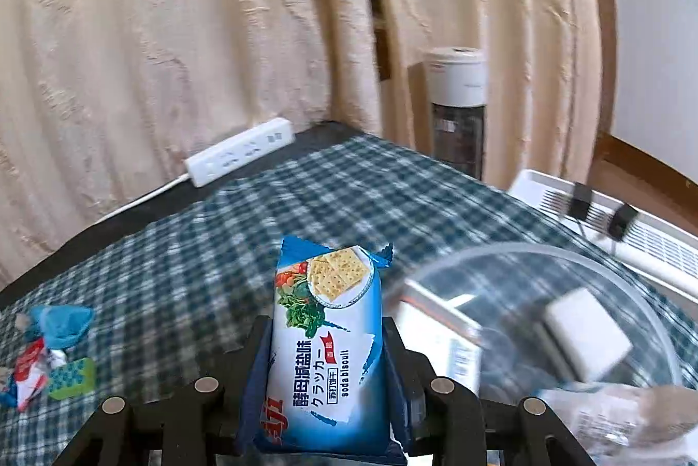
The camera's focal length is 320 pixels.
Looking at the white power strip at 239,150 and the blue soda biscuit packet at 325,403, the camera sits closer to the blue soda biscuit packet.
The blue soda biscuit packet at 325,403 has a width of 1.4 in.
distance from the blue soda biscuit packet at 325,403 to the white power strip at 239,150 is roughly 18.3 in
